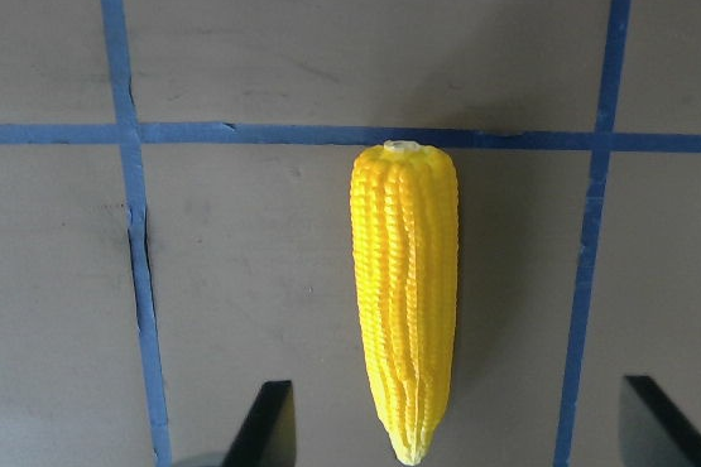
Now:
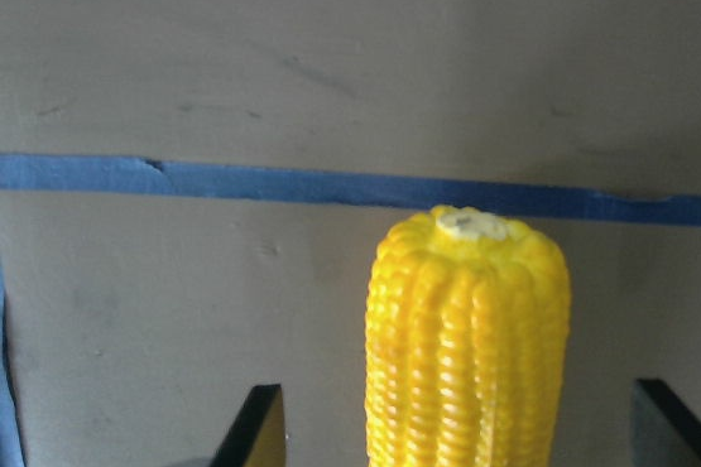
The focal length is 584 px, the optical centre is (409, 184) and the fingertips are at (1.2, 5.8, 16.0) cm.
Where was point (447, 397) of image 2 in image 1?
[391, 231]
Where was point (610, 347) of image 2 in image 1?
[498, 226]
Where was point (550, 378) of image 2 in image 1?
[446, 224]
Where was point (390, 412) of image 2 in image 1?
[364, 245]
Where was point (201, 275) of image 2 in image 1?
[257, 190]
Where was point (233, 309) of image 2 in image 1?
[276, 210]
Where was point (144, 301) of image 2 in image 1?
[225, 207]
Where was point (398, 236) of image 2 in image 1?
[364, 154]
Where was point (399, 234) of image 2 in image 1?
[365, 153]
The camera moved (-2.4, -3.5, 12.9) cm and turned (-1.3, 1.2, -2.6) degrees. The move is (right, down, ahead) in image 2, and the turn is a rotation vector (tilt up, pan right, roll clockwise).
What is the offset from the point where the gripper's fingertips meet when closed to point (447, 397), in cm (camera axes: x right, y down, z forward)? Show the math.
Same point in image 1: (391, 231)
Lens distortion: small
Without the rotation = (391, 231) rotated by (1.3, -1.2, 2.6) degrees = (377, 217)
Shift in y = 217 − 397 = -180 px
Pixels from centre = 217 − 184 = 33 px
Depth = (focal length × move down − pixels from centre × move ahead) / shift = (584 × (-3.5) − 33 × 12.9) / (-180) = (-2044 − 425.7) / (-180) = -2469.7 / (-180) = 13.7 cm
Right of the camera = (x − centre x) × depth / focal length = (447 − 409) × 13.7 / 584 = 0.9 cm
Down from the camera = (y − centre y) × depth / focal length = (397 − 184) × 13.7 / 584 = 5.0 cm
From the fingertips = (right, down, depth) − fingertips = (0.9, 5.0, 13.7) − (1.2, 5.8, 16.0) = (-0.3, -0.8, -2.3) cm
If I closed now, would that point be between the fingertips? maybe
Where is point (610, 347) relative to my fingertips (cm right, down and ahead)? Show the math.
Same point in image 1: (498, 226)
Lens distortion: small
Without the rotation = (498, 226) rotated by (1.3, -1.2, 2.6) degrees = (484, 216)
Shift in y = 216 − 347 = -131 px
Pixels from centre = 216 − 184 = 32 px
Depth = (focal length × move down − pixels from centre × move ahead) / shift = (584 × (-3.5) − 32 × 12.9) / (-131) = (-2044 − 412.8) / (-131) = -2456.8 / (-131) = 18.8 cm
Right of the camera = (x − centre x) × depth / focal length = (610 − 409) × 18.8 / 584 = 6.5 cm
Down from the camera = (y − centre y) × depth / focal length = (347 − 184) × 18.8 / 584 = 5.2 cm
From the fingertips = (right, down, depth) − fingertips = (6.5, 5.2, 18.8) − (1.2, 5.8, 16.0) = (5.3, -0.6, 2.8) cm
If I closed now, would that point be between the fingertips? no
